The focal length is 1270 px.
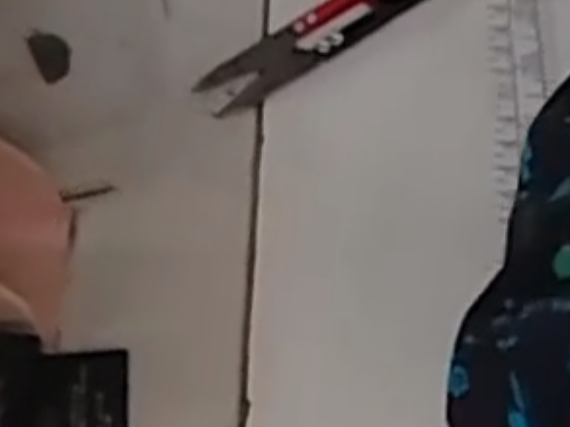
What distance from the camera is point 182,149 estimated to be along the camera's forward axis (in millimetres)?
407

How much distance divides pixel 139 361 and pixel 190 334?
0.02 metres

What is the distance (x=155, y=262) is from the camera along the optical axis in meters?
0.39

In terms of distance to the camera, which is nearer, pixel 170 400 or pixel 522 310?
pixel 522 310

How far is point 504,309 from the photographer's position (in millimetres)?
308

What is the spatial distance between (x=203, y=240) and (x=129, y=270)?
2.5 centimetres

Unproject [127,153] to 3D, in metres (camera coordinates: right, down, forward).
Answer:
(-0.049, -0.019, 0.401)

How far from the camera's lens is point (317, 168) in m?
0.40

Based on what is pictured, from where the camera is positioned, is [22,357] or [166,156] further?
[166,156]

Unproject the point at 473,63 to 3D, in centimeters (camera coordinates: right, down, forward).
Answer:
(6.2, -4.9, 41.7)

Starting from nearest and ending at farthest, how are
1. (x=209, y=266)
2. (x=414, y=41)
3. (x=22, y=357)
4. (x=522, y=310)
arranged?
(x=522, y=310) → (x=22, y=357) → (x=209, y=266) → (x=414, y=41)

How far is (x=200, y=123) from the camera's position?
410 mm

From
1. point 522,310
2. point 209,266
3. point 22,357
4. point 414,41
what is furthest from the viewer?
point 414,41

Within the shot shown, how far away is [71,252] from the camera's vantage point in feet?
1.26

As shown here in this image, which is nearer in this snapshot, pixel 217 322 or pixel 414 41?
pixel 217 322

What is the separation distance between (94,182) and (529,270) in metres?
0.15

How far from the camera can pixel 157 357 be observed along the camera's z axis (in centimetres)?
36.4

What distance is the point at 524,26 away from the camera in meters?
0.43

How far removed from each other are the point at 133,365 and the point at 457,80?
14.0 centimetres

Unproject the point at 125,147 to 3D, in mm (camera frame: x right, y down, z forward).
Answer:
(-50, -21, 401)

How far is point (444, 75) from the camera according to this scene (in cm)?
41.6

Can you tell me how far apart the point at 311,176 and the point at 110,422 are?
9.9 centimetres

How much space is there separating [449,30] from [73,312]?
6.28 inches
